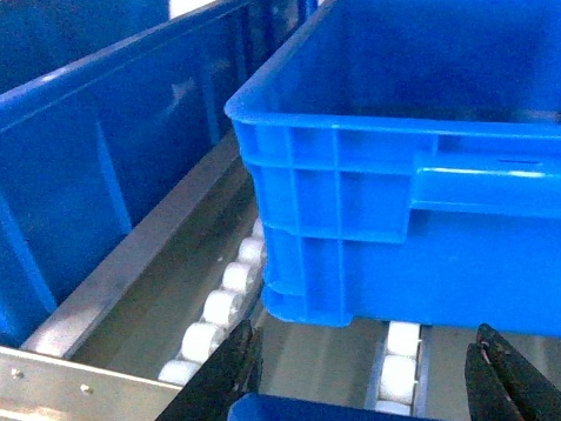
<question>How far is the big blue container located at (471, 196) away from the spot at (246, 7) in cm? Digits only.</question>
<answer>51.1</answer>
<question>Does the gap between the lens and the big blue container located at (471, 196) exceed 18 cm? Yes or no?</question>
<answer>Yes.</answer>
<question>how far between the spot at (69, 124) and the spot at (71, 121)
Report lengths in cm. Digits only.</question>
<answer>0.2</answer>
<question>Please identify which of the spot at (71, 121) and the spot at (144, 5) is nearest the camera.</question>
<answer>spot at (71, 121)</answer>
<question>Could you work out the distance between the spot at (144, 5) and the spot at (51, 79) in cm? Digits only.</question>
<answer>40.0</answer>
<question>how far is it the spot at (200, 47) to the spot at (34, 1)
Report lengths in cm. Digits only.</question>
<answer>33.9</answer>
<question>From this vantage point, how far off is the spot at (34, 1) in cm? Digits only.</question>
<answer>71.9</answer>
